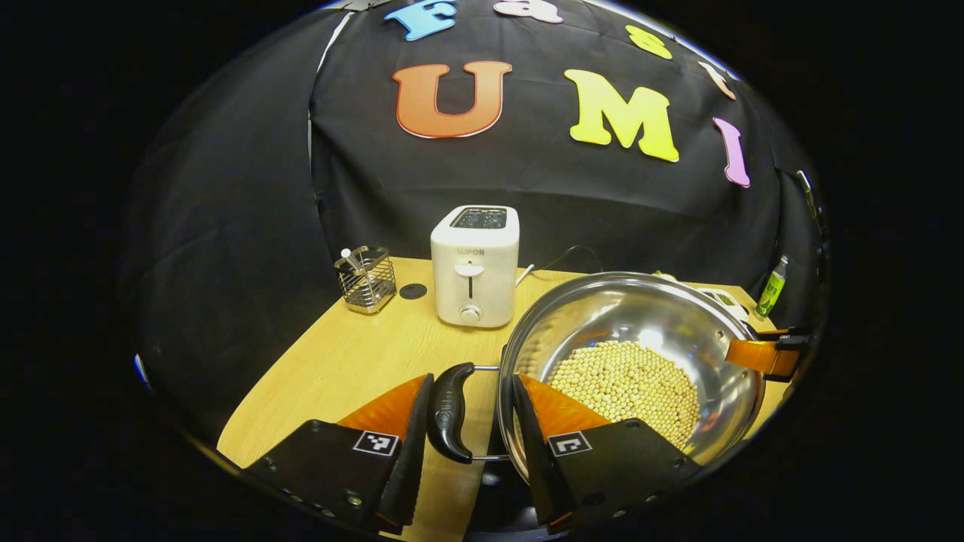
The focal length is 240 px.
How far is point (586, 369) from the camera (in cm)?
20.0
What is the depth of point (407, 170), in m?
0.533
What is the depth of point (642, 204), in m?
0.528
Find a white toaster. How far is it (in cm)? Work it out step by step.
Position in the image: (477, 234)
Endpoints: (432, 263), (516, 267)
Size in pixels = sqrt((516 - 432)**2 + (267 - 263)**2) = 84 px
Real size ~ 11.3 cm
Distance = focal length * real size / size in pixels = 240 * 11.3 / 84 = 32.3 cm
